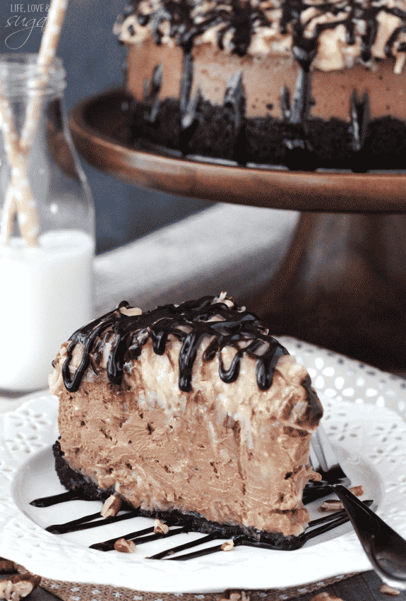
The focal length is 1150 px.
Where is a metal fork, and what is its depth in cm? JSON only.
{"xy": [323, 467], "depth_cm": 46.6}
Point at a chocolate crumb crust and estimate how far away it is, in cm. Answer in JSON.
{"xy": [171, 515], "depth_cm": 45.1}
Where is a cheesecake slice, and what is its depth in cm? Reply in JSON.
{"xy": [189, 418], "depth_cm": 43.8}
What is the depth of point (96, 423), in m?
0.462
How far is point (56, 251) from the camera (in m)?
0.598
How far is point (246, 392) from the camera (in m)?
0.424
